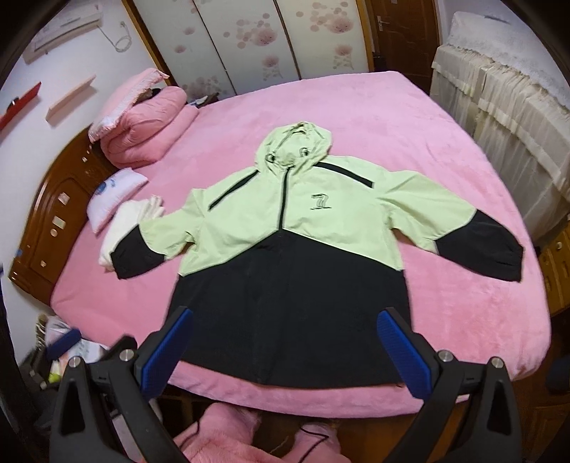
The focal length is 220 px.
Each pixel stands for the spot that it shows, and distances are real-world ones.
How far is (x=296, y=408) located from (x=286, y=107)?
116.4 cm

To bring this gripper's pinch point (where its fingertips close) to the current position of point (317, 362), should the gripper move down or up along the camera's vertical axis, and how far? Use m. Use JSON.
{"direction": "down", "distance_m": 0.170}

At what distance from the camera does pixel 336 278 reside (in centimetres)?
41.2

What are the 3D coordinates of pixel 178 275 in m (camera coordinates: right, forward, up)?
(-0.280, 0.520, -0.082)

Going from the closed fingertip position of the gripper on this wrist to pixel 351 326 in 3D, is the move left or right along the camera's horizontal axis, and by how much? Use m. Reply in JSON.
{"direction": "right", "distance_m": 0.116}

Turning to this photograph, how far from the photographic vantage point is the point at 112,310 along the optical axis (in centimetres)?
53.8

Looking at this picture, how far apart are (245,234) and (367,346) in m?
0.374

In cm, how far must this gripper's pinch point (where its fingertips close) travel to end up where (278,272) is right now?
33.1

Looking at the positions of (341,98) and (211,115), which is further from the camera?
(211,115)

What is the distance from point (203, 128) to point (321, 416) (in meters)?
1.394

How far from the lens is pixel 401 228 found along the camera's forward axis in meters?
0.411

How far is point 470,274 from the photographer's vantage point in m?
0.325

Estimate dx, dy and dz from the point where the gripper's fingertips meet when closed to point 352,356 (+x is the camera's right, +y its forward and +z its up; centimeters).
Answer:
(11.3, 20.0, -15.6)

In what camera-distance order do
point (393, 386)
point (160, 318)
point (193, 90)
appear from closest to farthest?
1. point (393, 386)
2. point (160, 318)
3. point (193, 90)

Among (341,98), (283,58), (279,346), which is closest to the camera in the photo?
(279,346)

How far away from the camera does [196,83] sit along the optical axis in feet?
5.542

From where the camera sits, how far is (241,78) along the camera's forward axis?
5.467 ft

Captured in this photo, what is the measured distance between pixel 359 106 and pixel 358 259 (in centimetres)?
73.9

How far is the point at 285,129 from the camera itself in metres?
0.734

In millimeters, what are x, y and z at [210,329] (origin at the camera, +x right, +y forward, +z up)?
(-163, 425, -183)

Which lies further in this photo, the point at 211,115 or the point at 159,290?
the point at 211,115

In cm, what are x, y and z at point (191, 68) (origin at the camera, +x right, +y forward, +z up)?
(-96.1, 152.9, 178.8)

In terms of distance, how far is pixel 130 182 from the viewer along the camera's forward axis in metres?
0.867

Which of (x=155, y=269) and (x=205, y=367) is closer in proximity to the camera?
(x=205, y=367)

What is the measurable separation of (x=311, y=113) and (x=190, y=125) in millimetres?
898

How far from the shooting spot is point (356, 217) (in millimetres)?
473

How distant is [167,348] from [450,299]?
0.441 m
